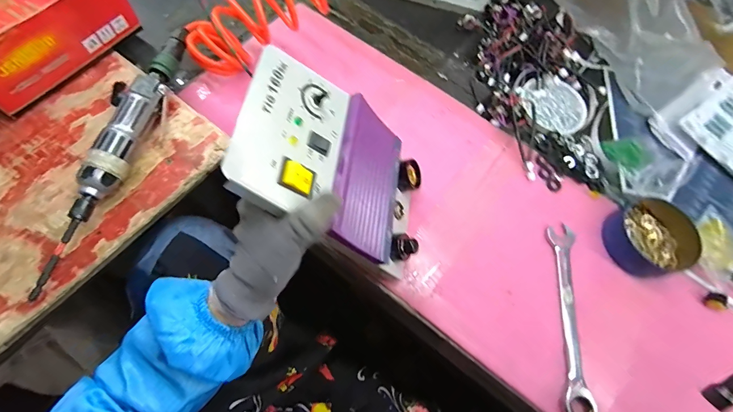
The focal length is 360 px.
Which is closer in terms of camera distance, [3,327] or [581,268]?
[3,327]

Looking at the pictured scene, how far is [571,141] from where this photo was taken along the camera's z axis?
1.698 feet

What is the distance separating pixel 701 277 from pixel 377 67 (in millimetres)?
508

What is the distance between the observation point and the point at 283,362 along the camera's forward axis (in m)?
0.480

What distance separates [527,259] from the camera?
43.7 cm

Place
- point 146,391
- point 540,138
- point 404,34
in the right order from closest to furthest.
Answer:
point 146,391
point 540,138
point 404,34

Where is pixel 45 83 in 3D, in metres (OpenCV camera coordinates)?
(-0.388, -0.148, 0.432)

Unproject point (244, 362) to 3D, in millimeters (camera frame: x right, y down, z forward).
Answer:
(-116, 149, 343)

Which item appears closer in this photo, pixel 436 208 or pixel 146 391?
pixel 146 391

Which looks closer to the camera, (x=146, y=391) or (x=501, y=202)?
(x=146, y=391)

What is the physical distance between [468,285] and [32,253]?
1.539 ft

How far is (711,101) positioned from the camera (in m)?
0.586

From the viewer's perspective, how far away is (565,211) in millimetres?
470

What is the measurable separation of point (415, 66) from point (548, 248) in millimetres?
329

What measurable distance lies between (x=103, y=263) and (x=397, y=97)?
410 mm

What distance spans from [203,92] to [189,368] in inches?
13.97

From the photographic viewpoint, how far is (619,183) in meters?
0.510

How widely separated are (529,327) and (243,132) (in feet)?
1.199

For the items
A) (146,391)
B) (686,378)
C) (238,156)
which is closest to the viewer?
(238,156)

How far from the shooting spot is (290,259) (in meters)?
0.278

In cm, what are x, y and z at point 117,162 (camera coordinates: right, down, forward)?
(-26.9, -4.7, 38.8)

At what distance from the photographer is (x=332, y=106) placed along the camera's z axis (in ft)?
1.097

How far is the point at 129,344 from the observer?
1.064 feet
